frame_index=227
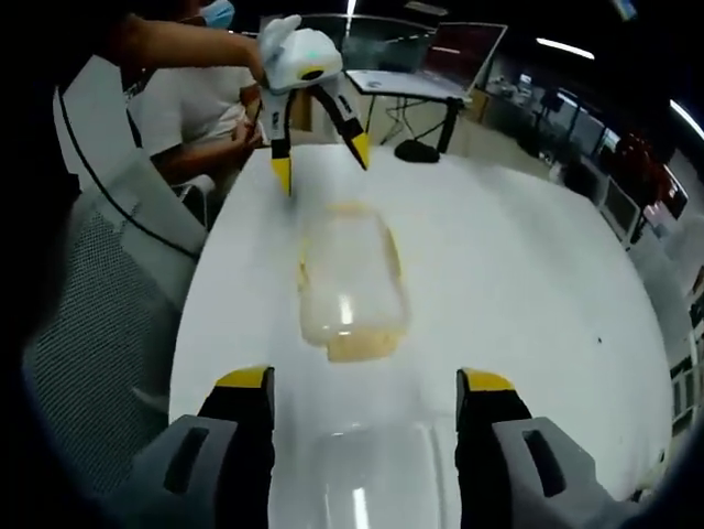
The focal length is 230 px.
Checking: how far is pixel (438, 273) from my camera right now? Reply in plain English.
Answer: The distance from the camera to pixel (438, 273) is 26.6 cm.
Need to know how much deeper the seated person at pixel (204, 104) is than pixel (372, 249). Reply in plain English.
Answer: Subtracting the depth of pixel (372, 249) from that of the seated person at pixel (204, 104) gives 17.1 cm.
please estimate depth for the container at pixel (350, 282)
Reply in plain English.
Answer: The container at pixel (350, 282) is at a depth of 24.7 cm.
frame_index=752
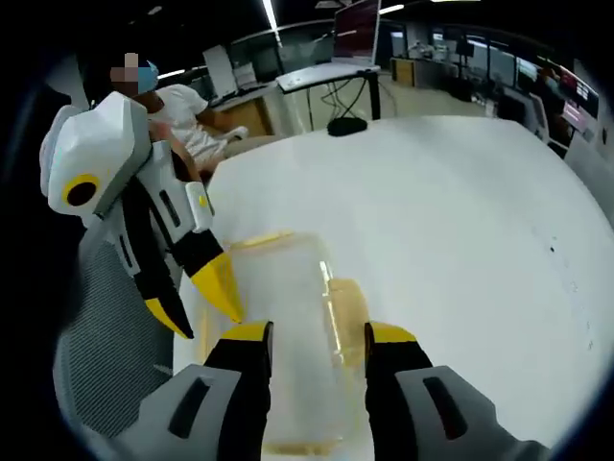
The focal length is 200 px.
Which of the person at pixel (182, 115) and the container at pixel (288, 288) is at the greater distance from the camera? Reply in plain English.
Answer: Comparing the container at pixel (288, 288) and the person at pixel (182, 115), the more distant object is the person.
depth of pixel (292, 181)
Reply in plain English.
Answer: The z-distance from the camera to pixel (292, 181) is 35.1 cm.
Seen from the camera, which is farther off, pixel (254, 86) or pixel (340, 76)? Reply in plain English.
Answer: Of pixel (254, 86) and pixel (340, 76), the more remote from the camera is pixel (254, 86).
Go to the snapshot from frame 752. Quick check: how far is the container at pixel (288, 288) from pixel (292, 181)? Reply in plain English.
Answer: In the real scene, the container at pixel (288, 288) and pixel (292, 181) are separated by 20.0 cm, point to point.
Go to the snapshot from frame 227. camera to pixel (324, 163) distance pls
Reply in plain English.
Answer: From where the picture was taken, pixel (324, 163) is about 40.1 cm away.
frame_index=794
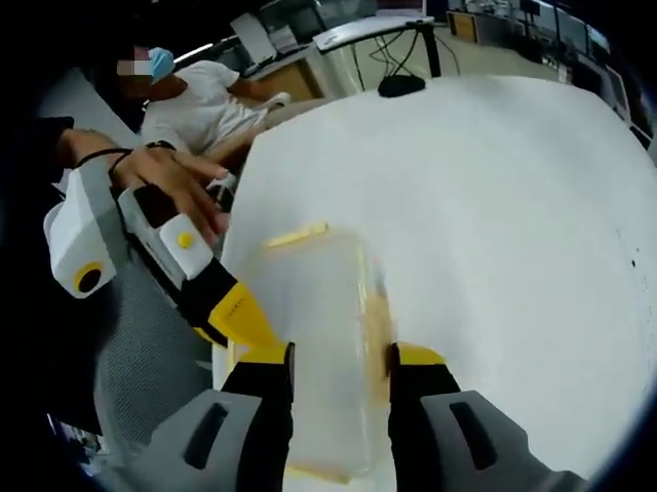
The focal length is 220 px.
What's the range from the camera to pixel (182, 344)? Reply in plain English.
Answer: Looking through the camera, pixel (182, 344) is about 24.6 cm away.
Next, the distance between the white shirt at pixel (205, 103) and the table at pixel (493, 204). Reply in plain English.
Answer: The distance separating the white shirt at pixel (205, 103) and the table at pixel (493, 204) is roughly 86.1 cm.
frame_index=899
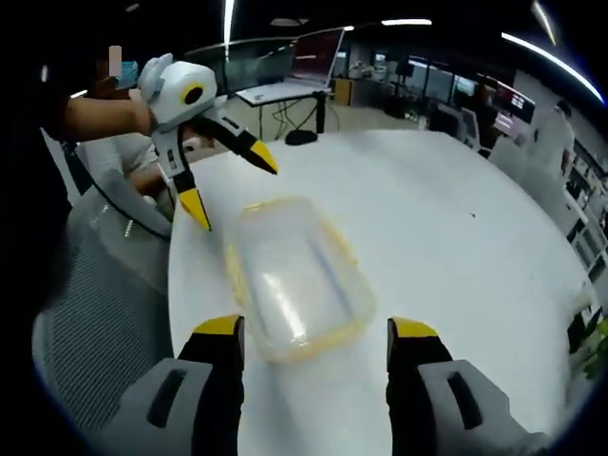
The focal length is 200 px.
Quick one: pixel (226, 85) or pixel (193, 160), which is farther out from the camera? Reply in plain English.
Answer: As for pixel (193, 160) and pixel (226, 85), the farther away is pixel (226, 85).
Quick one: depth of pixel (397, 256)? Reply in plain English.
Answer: The distance from the camera to pixel (397, 256) is 27.2 cm.
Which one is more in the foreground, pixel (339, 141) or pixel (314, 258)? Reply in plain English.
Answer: Of pixel (339, 141) and pixel (314, 258), the shallower in depth is pixel (314, 258).
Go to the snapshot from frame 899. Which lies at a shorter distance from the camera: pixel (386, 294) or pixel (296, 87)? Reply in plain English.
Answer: The nearer to the camera, of pixel (386, 294) and pixel (296, 87), is pixel (386, 294).
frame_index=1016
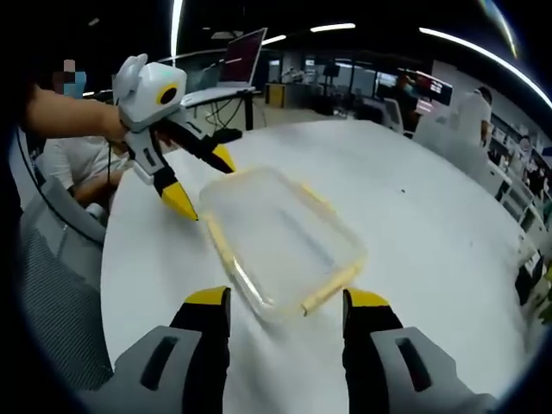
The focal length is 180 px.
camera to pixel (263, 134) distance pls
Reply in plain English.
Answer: Looking through the camera, pixel (263, 134) is about 56.2 cm away.
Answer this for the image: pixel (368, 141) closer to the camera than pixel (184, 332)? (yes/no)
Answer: No
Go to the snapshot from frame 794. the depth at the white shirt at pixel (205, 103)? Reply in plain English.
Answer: Measured from the camera, the white shirt at pixel (205, 103) is 53.2 cm away.
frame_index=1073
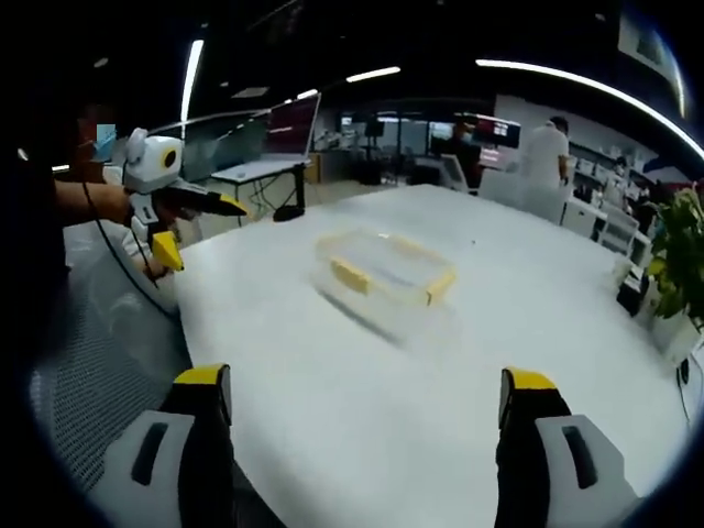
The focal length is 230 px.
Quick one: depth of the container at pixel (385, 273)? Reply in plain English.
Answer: From where the picture was taken, the container at pixel (385, 273) is about 38.8 cm away.
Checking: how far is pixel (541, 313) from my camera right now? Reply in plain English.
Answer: Looking through the camera, pixel (541, 313) is about 28.9 cm away.
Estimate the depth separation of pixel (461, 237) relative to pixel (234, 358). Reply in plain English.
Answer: Compared with pixel (234, 358), pixel (461, 237) is farther from the lens by 30.3 cm.
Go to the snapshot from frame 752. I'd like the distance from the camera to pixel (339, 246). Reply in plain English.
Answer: Seen from the camera, pixel (339, 246) lies at a depth of 24.5 cm.
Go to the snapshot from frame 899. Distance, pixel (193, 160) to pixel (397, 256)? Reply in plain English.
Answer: The actual distance between pixel (193, 160) and pixel (397, 256) is close to 91.1 cm.
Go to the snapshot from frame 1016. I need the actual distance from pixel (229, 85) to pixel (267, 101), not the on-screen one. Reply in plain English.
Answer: The distance of pixel (229, 85) from pixel (267, 101) is about 459.8 cm.
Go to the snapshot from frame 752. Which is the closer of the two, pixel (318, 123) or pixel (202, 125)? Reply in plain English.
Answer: Comparing pixel (318, 123) and pixel (202, 125), the smaller distance from the camera belongs to pixel (202, 125).
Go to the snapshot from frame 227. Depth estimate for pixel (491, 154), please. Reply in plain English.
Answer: In camera coordinates, pixel (491, 154) has a depth of 256.2 cm.
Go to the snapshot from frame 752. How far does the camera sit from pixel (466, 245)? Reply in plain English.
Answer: As far as I can tell, pixel (466, 245) is 20.4 cm from the camera.
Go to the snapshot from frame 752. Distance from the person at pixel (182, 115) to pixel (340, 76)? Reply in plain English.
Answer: As the crow flies, pixel (340, 76) to the person at pixel (182, 115) is 63.2 cm.
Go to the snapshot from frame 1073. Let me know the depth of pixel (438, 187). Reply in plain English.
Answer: The camera sees pixel (438, 187) at a depth of 110.7 cm.
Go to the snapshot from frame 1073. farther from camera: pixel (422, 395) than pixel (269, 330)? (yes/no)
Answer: No
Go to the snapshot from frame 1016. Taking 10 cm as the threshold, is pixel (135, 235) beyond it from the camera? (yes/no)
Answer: Yes
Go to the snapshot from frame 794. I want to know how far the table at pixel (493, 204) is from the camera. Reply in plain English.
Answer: The depth of the table at pixel (493, 204) is 18.5 cm.
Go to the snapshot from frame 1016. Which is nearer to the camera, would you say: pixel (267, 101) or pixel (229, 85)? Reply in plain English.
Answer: Between pixel (267, 101) and pixel (229, 85), the one more in the foreground is pixel (229, 85).
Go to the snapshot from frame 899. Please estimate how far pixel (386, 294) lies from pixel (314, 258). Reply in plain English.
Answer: Pixel (314, 258) lies at a distance from pixel (386, 294) of about 10.6 cm.
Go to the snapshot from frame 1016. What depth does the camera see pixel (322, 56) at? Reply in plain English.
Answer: Pixel (322, 56) has a depth from the camera of 340.1 cm.
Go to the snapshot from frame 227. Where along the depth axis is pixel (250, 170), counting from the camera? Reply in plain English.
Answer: The camera's distance to pixel (250, 170) comes out to 37.8 cm.
